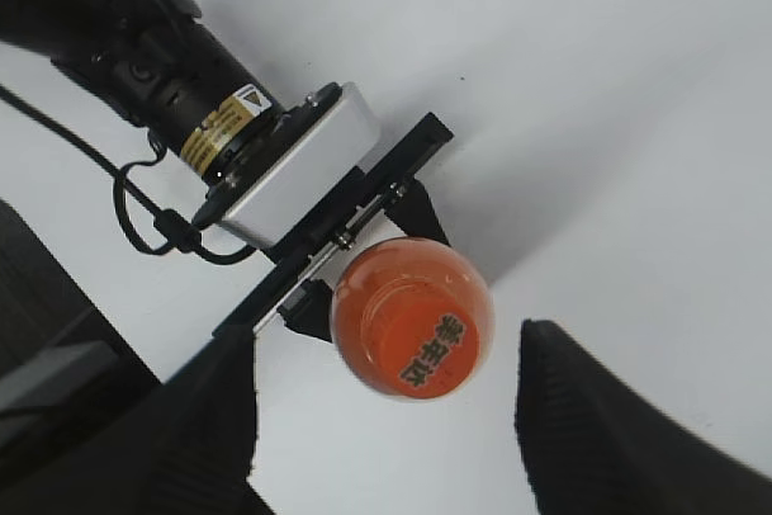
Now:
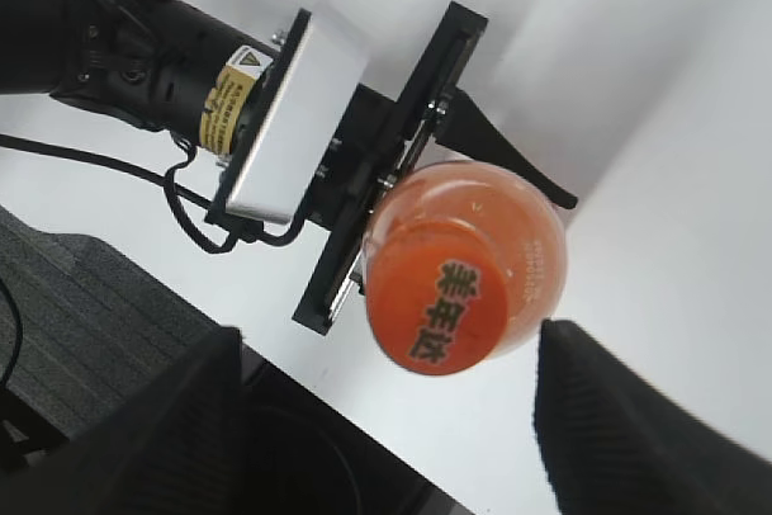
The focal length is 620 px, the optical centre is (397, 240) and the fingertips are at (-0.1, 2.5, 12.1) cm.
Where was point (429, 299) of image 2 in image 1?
[427, 338]
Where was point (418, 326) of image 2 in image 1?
[413, 356]
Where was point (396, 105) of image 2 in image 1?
[364, 179]
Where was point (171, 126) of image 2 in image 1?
[156, 127]
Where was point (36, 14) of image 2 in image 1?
out of view
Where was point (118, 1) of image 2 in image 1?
[168, 13]
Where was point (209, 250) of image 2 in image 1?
[142, 250]
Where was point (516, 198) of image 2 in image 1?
[472, 280]
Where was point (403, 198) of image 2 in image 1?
[382, 258]
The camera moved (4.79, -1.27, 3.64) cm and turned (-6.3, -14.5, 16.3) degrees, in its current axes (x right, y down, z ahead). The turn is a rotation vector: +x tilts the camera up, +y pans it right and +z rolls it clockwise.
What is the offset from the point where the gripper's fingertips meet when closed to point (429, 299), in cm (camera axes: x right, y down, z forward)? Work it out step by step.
In image 1: (427, 338)
Lens distortion: small
Corrected for the turn = (427, 338) rotated by (6.3, 14.5, -16.3) degrees = (605, 237)
Parallax in x = 605 - 429 = 176 px
Pixels from centre = 605 - 397 = 208 px
Depth = (focal length * move right - pixels from centre * move ahead) / parallax = (620 * 4.79 - 208 * 3.64) / 176 = (2969.8 - 757.12) / 176 = 2212.68 / 176 = 12.6 cm
Right of the camera = (x - centre x) * depth / focal length = (429 - 397) * 12.6 / 620 = 0.7 cm
Down from the camera = (y - centre y) * depth / focal length = (299 - 240) * 12.6 / 620 = 1.2 cm
From the fingertips = (right, down, depth) - fingertips = (0.7, 1.2, 12.6) - (-0.1, 2.5, 12.1) = (0.8, -1.3, 0.5) cm
Between the fingers? maybe
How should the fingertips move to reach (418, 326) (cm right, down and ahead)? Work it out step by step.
In image 1: (413, 356)
Lens distortion: small
Corrected for the turn = (413, 356) rotated by (6.3, 14.5, -16.3) degrees = (595, 259)
Parallax in x = 595 - 418 = 177 px
Pixels from centre = 595 - 397 = 198 px
Depth = (focal length * move right - pixels from centre * move ahead) / parallax = (620 * 4.79 - 198 * 3.64) / 177 = (2969.8 - 720.72) / 177 = 2249.08 / 177 = 12.7 cm
Right of the camera = (x - centre x) * depth / focal length = (418 - 397) * 12.7 / 620 = 0.4 cm
Down from the camera = (y - centre y) * depth / focal length = (326 - 240) * 12.7 / 620 = 1.8 cm
From the fingertips = (right, down, depth) - fingertips = (0.4, 1.8, 12.7) - (-0.1, 2.5, 12.1) = (0.5, -0.7, 0.6) cm
Between the fingers? maybe
